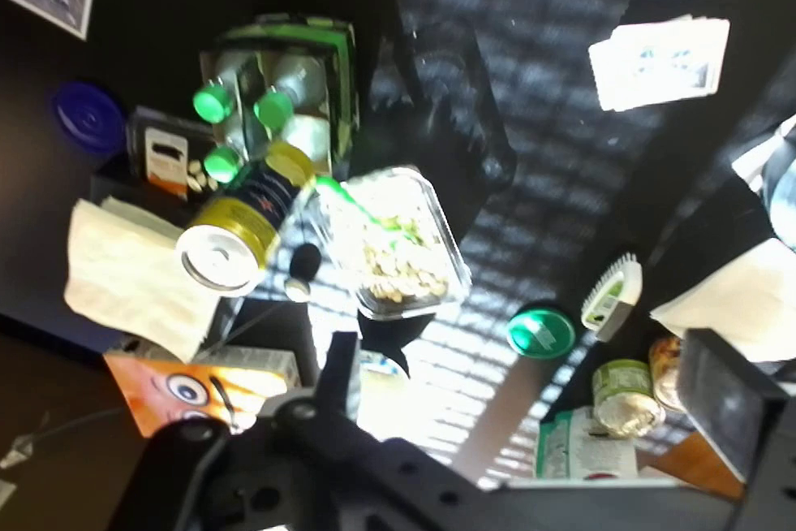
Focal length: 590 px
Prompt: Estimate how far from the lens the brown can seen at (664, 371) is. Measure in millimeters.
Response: I'd estimate 741 millimeters.

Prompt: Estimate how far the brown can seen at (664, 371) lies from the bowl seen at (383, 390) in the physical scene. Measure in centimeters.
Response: ~37.4 centimeters

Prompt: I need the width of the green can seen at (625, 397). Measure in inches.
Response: Looks like 3.1 inches.

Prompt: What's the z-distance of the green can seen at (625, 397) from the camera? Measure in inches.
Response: 29.8 inches.

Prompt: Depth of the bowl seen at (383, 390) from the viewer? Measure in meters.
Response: The camera is 0.848 meters from the bowl seen at (383, 390).

